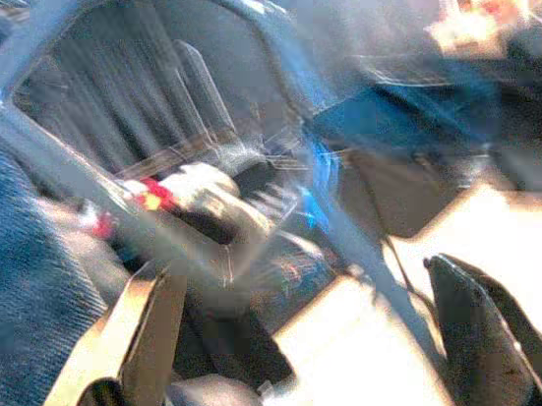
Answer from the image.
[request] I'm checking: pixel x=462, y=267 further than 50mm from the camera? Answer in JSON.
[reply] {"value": true}
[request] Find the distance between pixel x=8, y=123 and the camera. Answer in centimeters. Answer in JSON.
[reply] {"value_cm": 8.2}
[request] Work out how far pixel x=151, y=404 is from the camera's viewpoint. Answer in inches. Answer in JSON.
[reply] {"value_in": 3.1}
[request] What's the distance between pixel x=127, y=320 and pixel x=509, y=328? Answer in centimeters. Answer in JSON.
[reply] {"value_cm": 7.1}
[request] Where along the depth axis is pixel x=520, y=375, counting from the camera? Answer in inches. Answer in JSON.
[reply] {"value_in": 2.6}
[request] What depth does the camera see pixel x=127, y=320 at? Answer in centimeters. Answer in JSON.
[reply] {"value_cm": 7.4}
